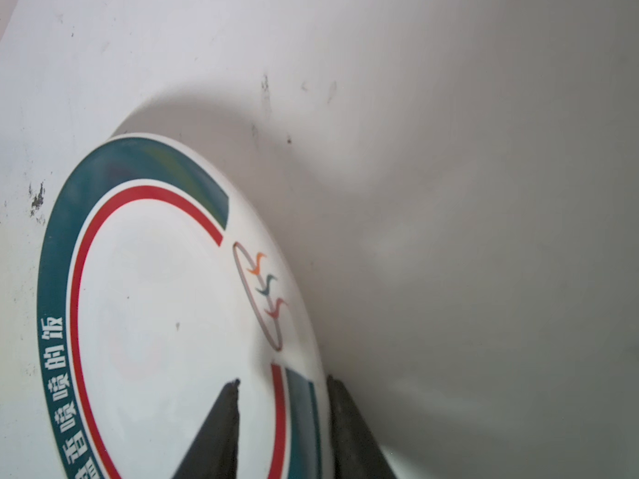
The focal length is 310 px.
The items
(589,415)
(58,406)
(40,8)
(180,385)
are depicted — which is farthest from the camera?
(40,8)

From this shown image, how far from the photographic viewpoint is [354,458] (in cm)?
6.9

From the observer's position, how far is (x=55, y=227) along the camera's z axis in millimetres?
146

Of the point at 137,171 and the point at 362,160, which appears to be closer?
the point at 362,160

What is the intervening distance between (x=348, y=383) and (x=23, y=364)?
0.27 m

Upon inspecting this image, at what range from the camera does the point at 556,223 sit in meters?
0.07

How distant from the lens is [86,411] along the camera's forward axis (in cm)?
15.7

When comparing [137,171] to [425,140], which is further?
[137,171]

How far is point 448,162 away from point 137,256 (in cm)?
12.7

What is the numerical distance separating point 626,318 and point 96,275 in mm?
191

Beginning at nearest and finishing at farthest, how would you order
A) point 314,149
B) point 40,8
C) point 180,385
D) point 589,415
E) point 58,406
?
point 589,415, point 314,149, point 180,385, point 58,406, point 40,8

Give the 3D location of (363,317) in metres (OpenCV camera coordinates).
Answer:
(0.012, 0.021, 0.095)

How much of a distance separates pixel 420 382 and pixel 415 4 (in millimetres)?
94

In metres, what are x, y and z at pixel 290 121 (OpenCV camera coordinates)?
(-0.010, -0.037, 0.100)

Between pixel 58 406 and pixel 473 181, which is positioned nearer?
pixel 473 181

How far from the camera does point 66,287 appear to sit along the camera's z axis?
0.505 ft

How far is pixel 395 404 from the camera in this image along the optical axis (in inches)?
3.66

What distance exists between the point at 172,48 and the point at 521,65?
126 mm

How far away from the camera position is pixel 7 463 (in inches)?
9.45

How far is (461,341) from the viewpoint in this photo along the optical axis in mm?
85

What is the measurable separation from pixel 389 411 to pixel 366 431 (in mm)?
20

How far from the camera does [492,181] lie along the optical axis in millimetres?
79

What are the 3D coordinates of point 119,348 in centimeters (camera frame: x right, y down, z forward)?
(-9.8, 5.0, 14.4)
